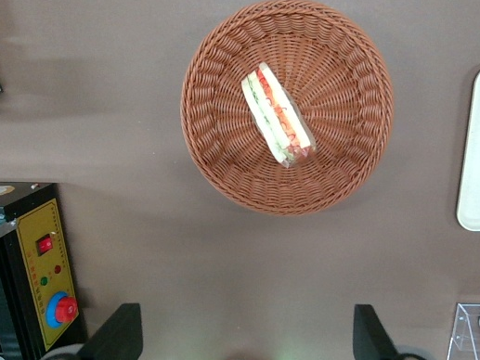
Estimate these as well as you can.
L/R of the basket at (350,142) w.r.t. gripper:
right
vertical aim offset for the basket at (350,142), gripper frame (mm):
66 up
L/R of the sandwich at (278,116) w.r.t. gripper:
right
TCP to the sandwich at (278,116) along tool axis (mm):
316
